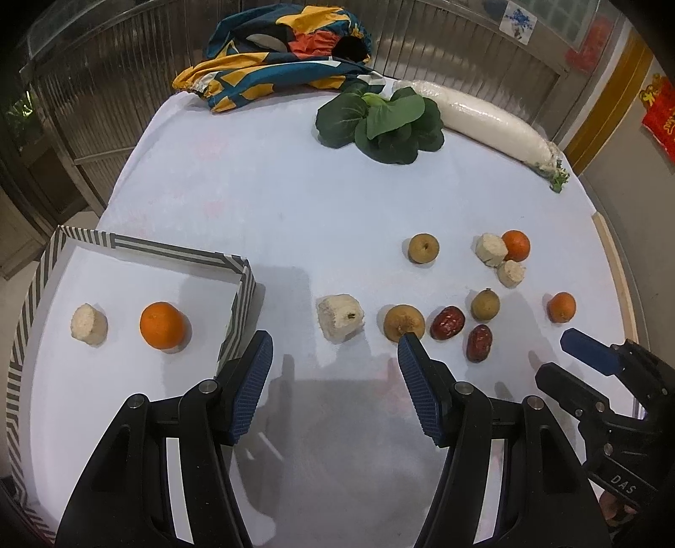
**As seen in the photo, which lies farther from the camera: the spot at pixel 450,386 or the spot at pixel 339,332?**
the spot at pixel 339,332

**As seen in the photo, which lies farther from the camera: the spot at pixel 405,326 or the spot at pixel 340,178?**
the spot at pixel 340,178

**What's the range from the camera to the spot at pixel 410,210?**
23.3 cm

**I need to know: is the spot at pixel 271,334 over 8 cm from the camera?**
yes

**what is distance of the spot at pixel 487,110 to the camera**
27.4 cm

